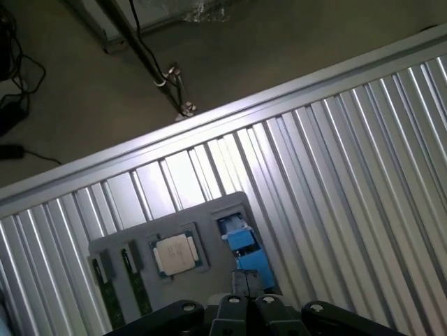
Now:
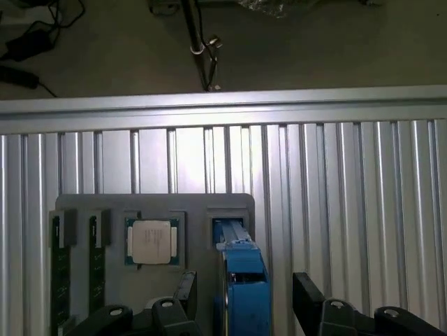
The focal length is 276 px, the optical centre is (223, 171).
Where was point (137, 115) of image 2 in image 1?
[130, 158]
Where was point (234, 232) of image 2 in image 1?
[234, 224]
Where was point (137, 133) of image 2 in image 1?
[135, 172]
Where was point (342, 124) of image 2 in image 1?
[296, 110]
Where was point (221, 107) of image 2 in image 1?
[195, 129]
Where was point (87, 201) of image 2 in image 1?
[114, 240]
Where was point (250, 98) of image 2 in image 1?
[216, 114]
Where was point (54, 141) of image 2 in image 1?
[70, 200]
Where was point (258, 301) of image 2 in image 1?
[258, 263]
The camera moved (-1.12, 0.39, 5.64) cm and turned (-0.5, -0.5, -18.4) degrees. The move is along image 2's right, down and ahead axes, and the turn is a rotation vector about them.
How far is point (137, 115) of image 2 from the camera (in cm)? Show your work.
Match in image 1: (130, 158)
Lens distortion: small
With the camera's turn undone = (130, 158) rotated by (0.5, 0.5, 18.4) degrees = (142, 127)
Shift in y = 127 - 115 = 12 px
Pixels from centre = 127 - 171 = -44 px
Depth = (focal length × move down - pixels from centre × move ahead) / shift = (276 × 0.39 - (-44) × 5.64) / 12 = (107.64 - (-248.16)) / 12 = 355.8 / 12 = 29.7 cm
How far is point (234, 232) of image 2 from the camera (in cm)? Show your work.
Match in image 1: (234, 224)
Lens distortion: small
With the camera's turn undone = (234, 224) rotated by (0.5, 0.5, 18.4) degrees = (219, 223)
Shift in x = 219 - 234 = -15 px
Pixels from centre = 219 - 223 = -4 px
Depth = (focal length × move right - pixels from centre × move ahead) / shift = (276 × (-1.12) - (-4) × 5.64) / (-15) = (-309.12 - (-22.56)) / (-15) = -286.56 / (-15) = 19.1 cm
